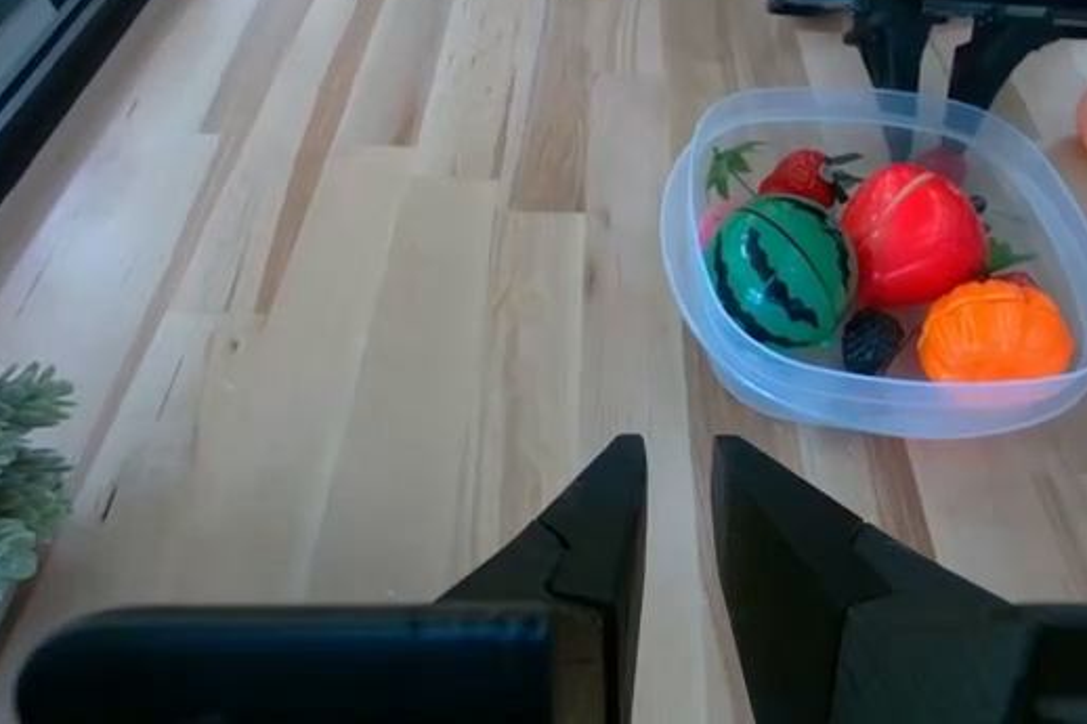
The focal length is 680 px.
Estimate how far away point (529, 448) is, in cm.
26.2
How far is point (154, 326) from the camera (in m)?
0.282
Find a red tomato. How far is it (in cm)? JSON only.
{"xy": [915, 233], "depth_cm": 25.3}
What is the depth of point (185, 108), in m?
0.361
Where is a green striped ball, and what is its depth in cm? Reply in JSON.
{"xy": [779, 269], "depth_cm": 23.7}
